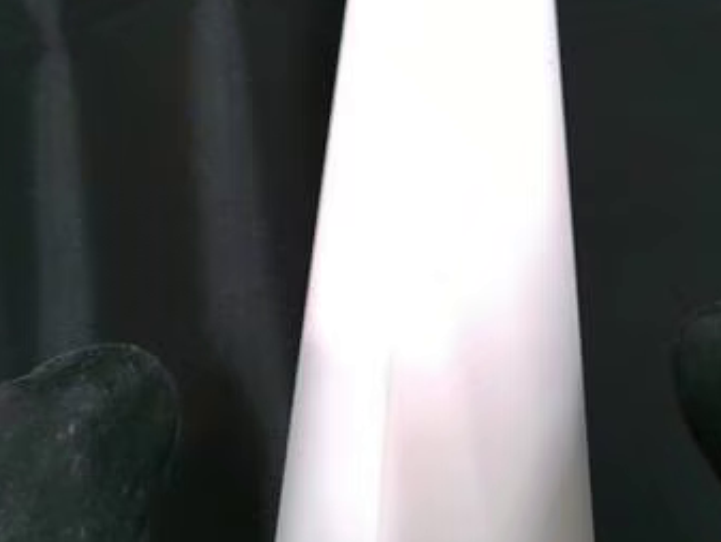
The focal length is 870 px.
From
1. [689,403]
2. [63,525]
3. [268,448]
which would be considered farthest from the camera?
[268,448]

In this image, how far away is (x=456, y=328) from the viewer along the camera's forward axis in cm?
10.9

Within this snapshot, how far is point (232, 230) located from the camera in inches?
6.38

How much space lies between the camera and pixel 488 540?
0.100m

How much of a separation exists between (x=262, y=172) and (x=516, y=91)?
0.186ft

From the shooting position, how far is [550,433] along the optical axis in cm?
10.8

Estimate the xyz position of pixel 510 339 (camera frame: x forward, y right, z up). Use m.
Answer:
(0.111, 0.019, -0.009)

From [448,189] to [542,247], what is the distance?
1.5cm

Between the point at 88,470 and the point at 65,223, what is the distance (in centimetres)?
10.4

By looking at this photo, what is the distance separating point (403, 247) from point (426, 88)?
27mm

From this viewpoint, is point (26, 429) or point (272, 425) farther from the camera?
point (272, 425)

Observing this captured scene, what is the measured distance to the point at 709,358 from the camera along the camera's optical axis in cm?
9.4

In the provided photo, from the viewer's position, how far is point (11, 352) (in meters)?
0.157

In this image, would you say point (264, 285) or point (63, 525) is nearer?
point (63, 525)

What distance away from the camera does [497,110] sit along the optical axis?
127 millimetres

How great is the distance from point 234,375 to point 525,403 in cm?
6.1

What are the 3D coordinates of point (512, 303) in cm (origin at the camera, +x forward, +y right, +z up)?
(11.3, 2.0, -0.4)

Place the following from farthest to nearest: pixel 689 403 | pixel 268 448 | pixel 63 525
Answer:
pixel 268 448 → pixel 689 403 → pixel 63 525

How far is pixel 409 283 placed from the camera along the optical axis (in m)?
0.111

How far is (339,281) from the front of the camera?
114mm

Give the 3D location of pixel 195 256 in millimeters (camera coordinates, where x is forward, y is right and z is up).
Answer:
(162, -31, 3)

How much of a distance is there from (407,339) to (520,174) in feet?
0.106

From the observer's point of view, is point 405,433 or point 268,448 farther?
point 268,448
